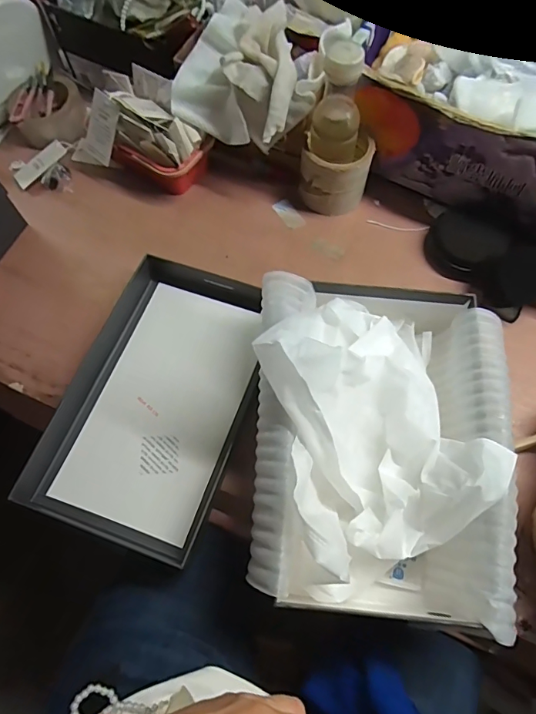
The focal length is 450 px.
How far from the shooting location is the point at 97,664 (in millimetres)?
394

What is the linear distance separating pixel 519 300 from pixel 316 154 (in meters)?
0.305

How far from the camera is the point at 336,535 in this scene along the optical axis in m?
0.362

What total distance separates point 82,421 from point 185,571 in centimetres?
19.4

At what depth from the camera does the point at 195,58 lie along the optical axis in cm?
55.5

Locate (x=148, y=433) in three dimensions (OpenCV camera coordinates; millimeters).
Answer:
(-131, 84, 493)

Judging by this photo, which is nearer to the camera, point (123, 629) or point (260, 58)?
point (123, 629)

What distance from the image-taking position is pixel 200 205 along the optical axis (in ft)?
2.069

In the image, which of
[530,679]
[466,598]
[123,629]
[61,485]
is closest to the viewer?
[466,598]

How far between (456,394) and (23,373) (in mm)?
475

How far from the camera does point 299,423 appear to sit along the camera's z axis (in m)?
0.385

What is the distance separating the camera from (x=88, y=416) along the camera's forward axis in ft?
1.645

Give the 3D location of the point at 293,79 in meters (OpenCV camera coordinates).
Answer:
(0.028, -0.302, 0.493)

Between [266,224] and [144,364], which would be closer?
[144,364]

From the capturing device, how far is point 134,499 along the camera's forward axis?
46.1cm

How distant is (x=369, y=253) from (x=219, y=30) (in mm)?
322

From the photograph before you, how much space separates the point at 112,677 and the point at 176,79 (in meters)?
0.632

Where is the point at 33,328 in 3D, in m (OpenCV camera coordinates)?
(-0.290, -0.035, 0.561)

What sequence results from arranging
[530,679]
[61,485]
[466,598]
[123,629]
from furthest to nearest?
[530,679]
[61,485]
[123,629]
[466,598]

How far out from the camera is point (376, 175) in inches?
24.55

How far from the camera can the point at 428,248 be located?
57.4 centimetres

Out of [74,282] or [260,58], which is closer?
[260,58]

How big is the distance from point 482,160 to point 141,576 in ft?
1.929
